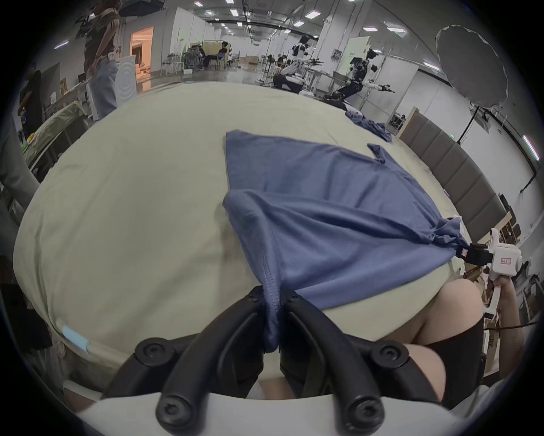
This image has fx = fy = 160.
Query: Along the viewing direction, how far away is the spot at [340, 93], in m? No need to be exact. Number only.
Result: 2.01
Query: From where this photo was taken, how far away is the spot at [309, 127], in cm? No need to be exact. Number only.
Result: 43
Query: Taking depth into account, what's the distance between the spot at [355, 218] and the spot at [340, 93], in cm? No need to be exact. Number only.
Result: 294
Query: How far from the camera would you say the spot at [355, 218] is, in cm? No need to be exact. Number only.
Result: 20
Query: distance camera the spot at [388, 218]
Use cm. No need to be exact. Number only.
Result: 22
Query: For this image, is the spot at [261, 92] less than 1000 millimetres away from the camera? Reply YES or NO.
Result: YES
